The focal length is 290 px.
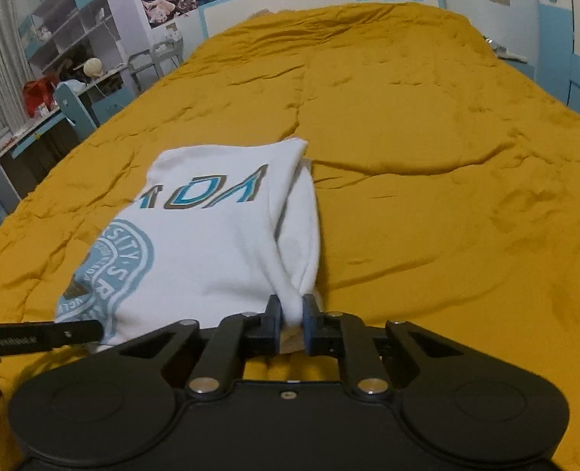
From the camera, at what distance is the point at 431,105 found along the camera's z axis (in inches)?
16.30

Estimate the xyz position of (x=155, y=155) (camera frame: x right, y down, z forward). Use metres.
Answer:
(-0.259, -0.154, 0.492)

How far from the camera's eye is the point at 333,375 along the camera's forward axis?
155 millimetres

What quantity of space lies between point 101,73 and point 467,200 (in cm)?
206.3

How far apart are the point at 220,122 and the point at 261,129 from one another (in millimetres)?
129

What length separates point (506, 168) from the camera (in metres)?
0.257

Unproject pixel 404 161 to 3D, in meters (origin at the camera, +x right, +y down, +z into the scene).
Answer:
(0.134, -0.087, 0.309)

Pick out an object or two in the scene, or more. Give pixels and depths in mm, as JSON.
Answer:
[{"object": "shirt", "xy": [219, 233], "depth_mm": 211}, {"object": "bedspread", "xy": [441, 181], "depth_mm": 275}]

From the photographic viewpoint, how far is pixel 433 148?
1.047 ft

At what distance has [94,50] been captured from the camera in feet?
4.924

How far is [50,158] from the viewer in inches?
70.33

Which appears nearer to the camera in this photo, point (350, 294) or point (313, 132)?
point (350, 294)

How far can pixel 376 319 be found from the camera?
0.177m

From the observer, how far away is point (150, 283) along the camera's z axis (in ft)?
0.621

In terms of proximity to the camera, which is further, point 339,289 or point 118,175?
point 118,175

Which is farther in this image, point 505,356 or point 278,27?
point 278,27

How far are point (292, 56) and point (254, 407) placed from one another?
121.9 cm

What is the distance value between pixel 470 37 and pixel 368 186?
4.308 feet
